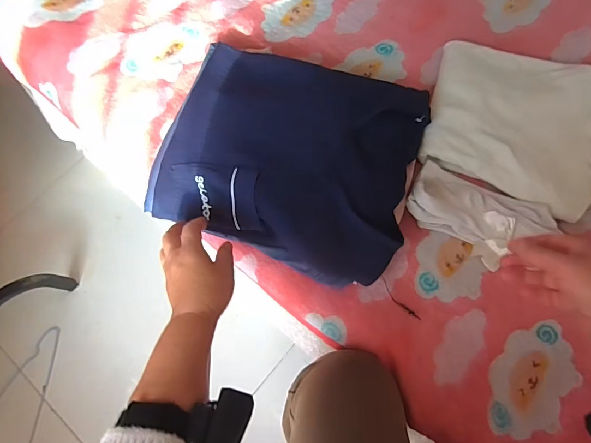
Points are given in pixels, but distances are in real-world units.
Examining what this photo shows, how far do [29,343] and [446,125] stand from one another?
1024 mm

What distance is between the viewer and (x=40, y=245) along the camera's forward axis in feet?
3.684

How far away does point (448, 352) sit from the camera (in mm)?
501

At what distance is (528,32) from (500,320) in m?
0.514

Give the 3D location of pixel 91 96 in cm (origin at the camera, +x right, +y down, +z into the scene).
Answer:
(-32.9, -20.3, 63.7)

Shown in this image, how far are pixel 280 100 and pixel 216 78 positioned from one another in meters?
0.108

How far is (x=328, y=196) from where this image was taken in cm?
48.5

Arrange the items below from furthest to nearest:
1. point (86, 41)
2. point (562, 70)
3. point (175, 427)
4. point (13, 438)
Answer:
point (13, 438), point (86, 41), point (562, 70), point (175, 427)

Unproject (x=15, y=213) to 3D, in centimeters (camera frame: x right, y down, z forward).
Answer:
(-80.1, -2.4, 113.8)

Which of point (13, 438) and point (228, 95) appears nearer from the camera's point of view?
point (228, 95)

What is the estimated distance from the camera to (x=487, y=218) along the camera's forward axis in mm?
540

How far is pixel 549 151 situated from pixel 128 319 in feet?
3.261

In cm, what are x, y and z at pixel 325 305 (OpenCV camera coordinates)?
(4.2, 11.6, 52.9)

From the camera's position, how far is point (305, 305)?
535 mm

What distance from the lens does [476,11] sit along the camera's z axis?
0.690m

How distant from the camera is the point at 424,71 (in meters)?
0.654

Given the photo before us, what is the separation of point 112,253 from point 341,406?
0.769 metres

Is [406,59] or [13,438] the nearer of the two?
[406,59]

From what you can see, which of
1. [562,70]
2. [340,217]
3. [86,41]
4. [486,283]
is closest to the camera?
[340,217]

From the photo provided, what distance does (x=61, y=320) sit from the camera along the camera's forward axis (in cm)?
95.3

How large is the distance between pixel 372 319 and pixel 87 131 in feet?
1.794

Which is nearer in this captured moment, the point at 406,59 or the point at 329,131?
the point at 329,131

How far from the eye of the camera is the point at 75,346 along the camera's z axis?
95.3 cm
